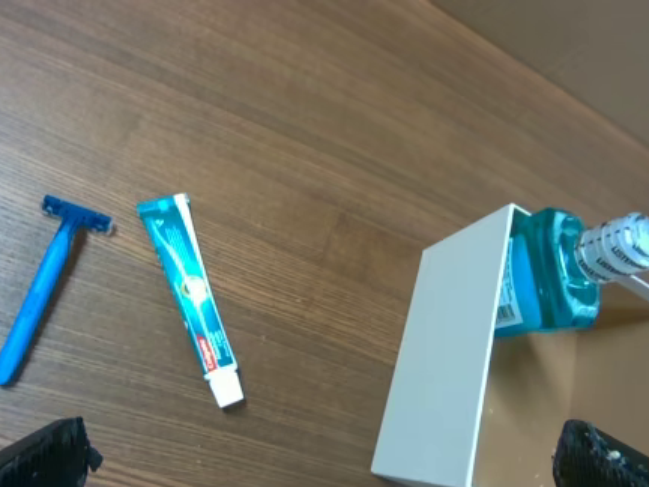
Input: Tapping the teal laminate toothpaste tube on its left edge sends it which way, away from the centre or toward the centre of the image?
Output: toward the centre
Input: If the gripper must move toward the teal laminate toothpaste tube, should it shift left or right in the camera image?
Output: left
